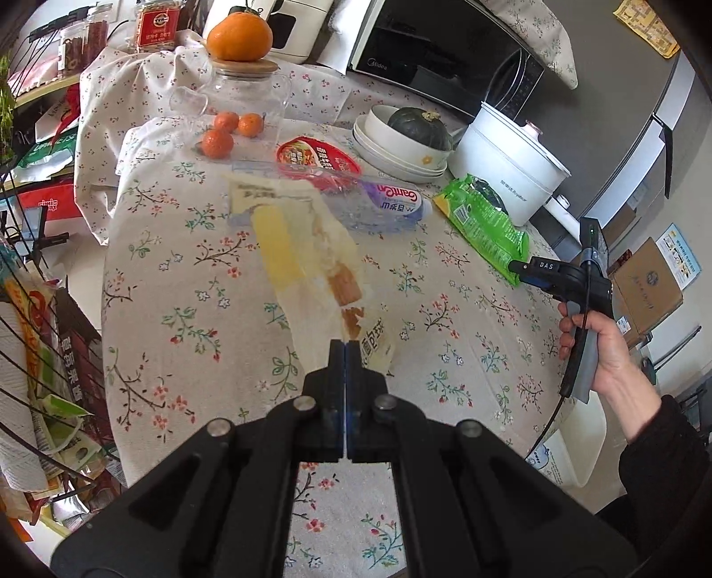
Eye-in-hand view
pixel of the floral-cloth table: x=187, y=284
